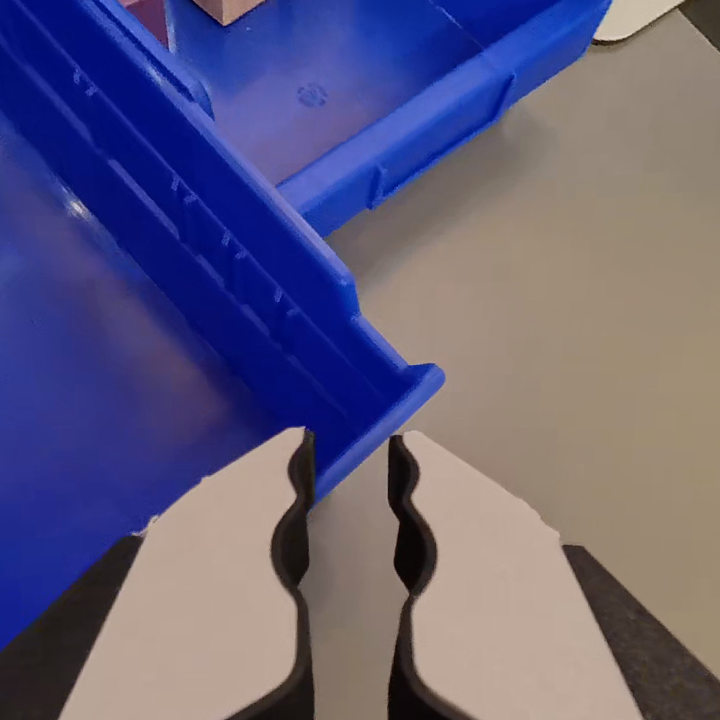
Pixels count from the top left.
1. What's the 3D distance the spot at pixel (550, 441) to the spot at pixel (374, 578)?
4 in
2. What's the 3D distance the spot at pixel (540, 269) to the spot at pixel (71, 383)?
8 in
3. What's the 3D distance the spot at pixel (439, 42) to the spot at pixel (11, 58)?
8 in
4. What's the distance from my viewpoint to the spot at pixel (550, 441)?
10 in
5. Tell me if the spot at pixel (71, 383) is nearer to the camera than 5 in. Return a boolean.
false
